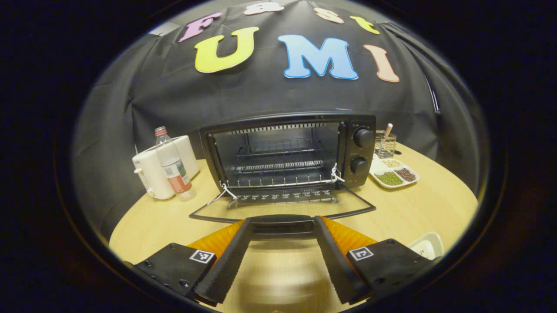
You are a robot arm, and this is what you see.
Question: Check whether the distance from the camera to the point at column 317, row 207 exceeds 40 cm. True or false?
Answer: false

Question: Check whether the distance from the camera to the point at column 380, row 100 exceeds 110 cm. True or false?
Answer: false

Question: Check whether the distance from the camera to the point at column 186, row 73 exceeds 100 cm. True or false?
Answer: false

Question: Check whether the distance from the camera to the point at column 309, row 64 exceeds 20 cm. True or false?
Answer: true

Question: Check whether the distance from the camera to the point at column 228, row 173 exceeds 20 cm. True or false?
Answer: true

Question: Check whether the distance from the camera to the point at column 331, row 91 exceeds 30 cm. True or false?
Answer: true

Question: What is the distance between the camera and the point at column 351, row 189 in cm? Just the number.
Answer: 30.1

